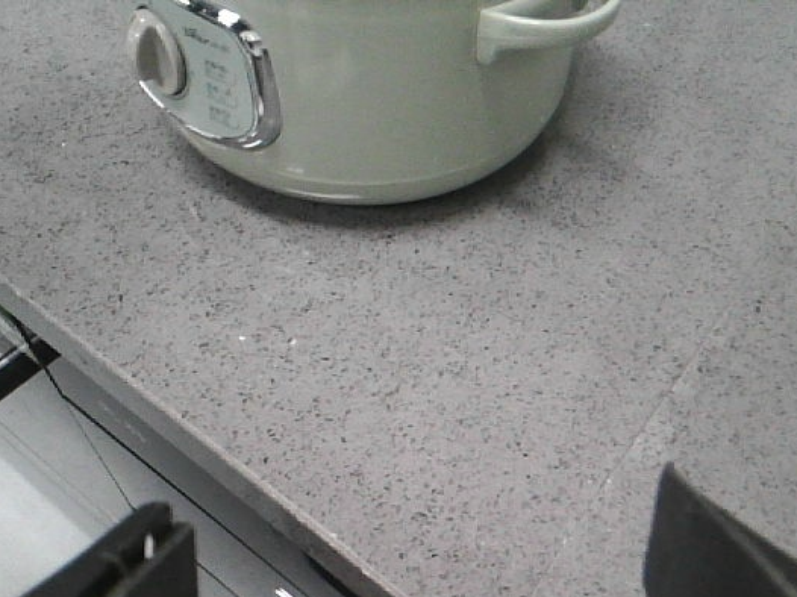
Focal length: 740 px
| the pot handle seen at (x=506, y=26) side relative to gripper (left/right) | Right. |
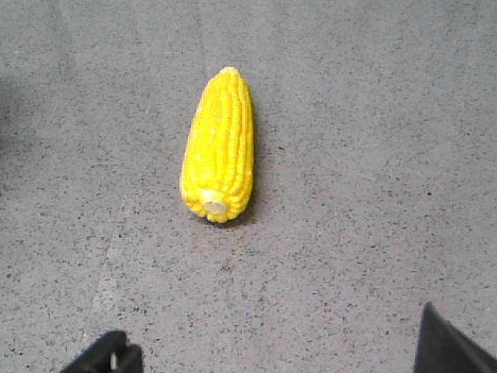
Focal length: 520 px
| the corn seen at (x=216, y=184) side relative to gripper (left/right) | Left. |
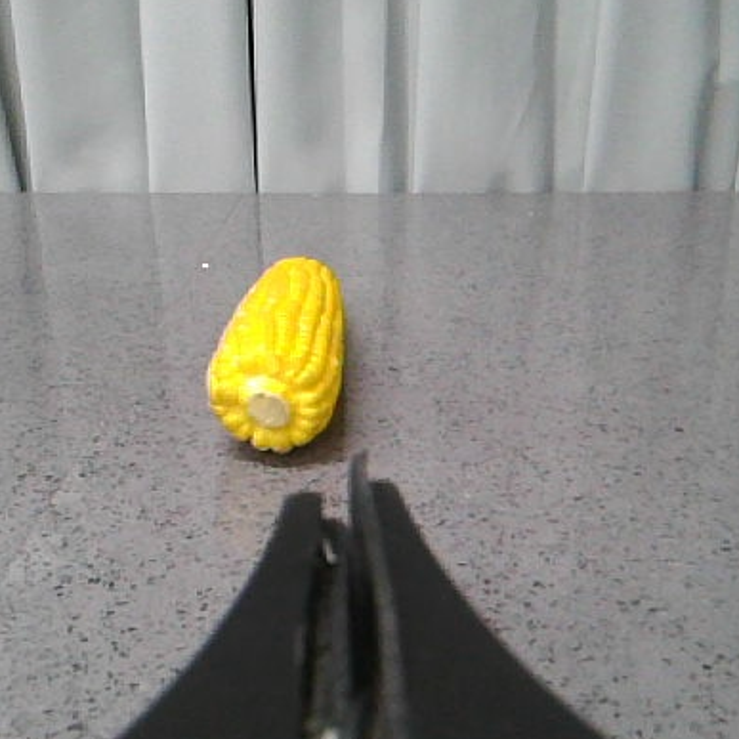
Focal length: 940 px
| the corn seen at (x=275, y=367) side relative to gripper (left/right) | Left. |
